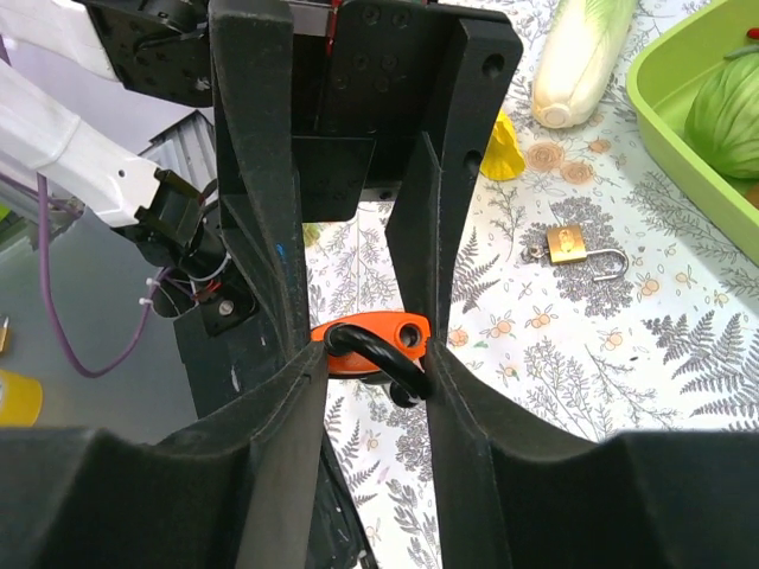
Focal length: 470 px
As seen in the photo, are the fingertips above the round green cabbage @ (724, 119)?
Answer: No.
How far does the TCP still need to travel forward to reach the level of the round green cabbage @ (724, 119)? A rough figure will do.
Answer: 26 centimetres.
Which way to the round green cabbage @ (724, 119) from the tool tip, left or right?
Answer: Right.
